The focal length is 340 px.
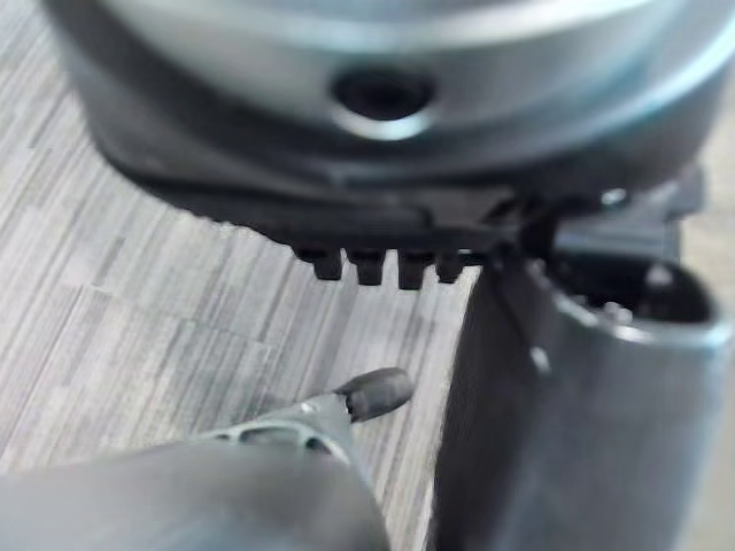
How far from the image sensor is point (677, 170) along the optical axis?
7.8cm

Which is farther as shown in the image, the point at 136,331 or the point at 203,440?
the point at 136,331

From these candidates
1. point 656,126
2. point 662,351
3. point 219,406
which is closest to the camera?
point 662,351

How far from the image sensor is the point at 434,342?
24.11 inches

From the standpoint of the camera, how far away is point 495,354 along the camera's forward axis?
52 mm

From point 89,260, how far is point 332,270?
65.9cm

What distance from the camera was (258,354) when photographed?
0.597 m

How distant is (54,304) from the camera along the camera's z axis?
0.588 meters

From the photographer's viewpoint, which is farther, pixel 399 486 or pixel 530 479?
pixel 399 486

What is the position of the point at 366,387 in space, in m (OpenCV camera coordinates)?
(-0.025, 0.151, 0.553)

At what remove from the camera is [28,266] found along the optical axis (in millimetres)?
591

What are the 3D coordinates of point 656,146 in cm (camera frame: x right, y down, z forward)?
(6.4, -3.4, 7.9)

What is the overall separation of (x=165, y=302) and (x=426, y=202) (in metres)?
0.661

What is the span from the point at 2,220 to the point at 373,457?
78.2 cm

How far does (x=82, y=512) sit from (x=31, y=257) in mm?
777

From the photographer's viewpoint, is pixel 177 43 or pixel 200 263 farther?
pixel 200 263

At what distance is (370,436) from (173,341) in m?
0.378

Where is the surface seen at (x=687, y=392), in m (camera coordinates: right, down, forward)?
(0.038, 0.012, 0.042)

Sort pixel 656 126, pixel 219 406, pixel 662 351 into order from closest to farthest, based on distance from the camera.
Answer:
pixel 662 351, pixel 656 126, pixel 219 406

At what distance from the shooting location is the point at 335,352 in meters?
0.605

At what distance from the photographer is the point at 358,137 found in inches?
2.23

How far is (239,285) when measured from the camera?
0.602 metres

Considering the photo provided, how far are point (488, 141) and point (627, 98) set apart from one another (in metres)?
0.021
